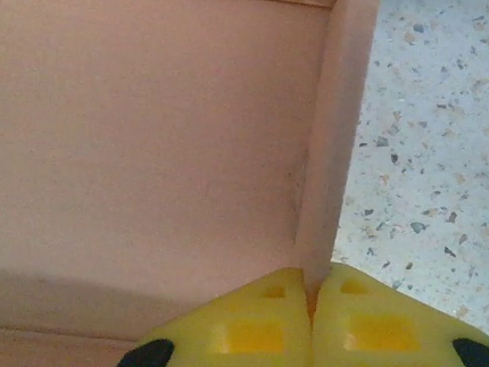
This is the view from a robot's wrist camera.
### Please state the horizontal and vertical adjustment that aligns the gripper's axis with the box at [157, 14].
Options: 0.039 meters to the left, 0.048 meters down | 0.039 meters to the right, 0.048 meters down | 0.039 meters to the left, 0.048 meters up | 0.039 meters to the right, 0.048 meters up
0.039 meters to the left, 0.048 meters up

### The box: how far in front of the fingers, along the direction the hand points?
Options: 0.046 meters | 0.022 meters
0.046 meters

